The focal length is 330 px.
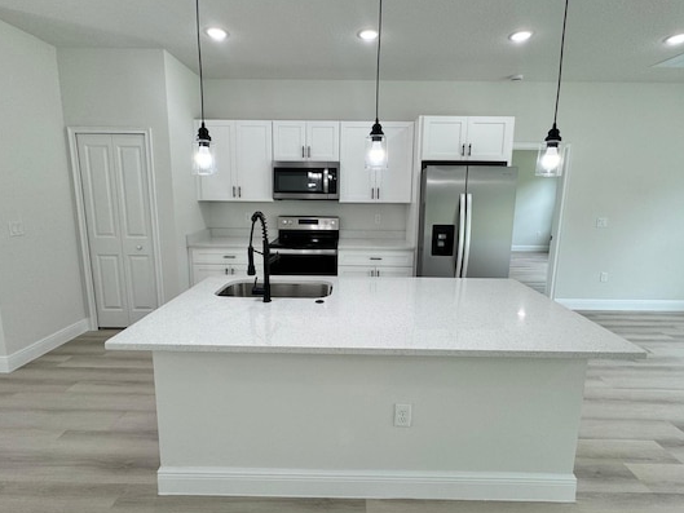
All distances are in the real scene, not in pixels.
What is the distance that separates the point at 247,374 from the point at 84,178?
2.95 meters

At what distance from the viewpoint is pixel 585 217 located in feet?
13.3

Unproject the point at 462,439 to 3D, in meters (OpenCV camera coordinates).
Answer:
(0.59, 0.89, 1.66)

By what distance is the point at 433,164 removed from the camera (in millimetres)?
3483

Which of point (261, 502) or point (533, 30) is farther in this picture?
point (533, 30)

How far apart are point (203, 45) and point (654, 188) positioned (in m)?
5.26

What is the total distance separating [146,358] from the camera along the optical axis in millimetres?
2945

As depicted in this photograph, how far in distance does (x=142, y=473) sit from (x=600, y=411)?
2896 millimetres

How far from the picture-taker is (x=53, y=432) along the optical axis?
2.11m

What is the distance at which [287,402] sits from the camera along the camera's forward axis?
64.6 inches

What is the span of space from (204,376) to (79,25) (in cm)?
296

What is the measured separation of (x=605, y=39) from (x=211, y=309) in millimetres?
3654

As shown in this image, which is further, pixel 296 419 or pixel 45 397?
pixel 45 397

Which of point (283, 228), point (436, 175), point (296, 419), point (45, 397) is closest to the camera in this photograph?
point (296, 419)

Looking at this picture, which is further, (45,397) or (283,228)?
(283,228)

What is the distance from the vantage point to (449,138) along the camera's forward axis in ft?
11.2

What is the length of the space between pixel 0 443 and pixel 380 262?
10.2 ft

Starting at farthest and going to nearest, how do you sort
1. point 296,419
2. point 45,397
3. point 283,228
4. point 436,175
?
point 283,228 → point 436,175 → point 45,397 → point 296,419

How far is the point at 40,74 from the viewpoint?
2.88 meters

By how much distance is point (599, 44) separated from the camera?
8.99 ft

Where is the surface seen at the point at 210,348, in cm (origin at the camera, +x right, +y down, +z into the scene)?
(-54, 37, 137)

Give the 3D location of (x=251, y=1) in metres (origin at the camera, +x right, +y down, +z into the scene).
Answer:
(-0.62, -1.75, 2.19)

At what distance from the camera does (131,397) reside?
244cm
